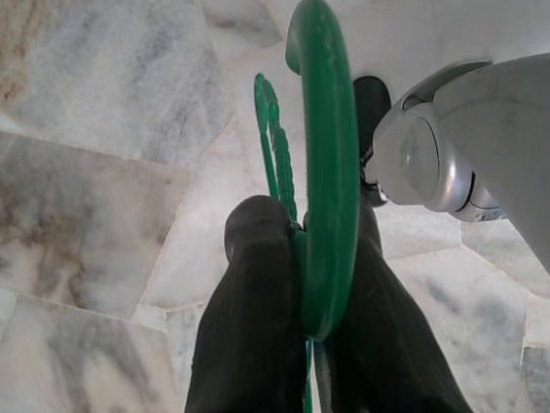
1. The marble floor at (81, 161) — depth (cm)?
Maybe 67.3 centimeters.
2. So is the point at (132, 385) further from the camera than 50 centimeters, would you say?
yes
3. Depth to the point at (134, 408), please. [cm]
Looks like 83.0 centimeters.
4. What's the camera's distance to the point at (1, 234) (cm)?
The depth is 73.4 centimeters.
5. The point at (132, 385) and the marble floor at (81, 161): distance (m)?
Close to 0.478 meters.
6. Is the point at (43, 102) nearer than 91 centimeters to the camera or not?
yes
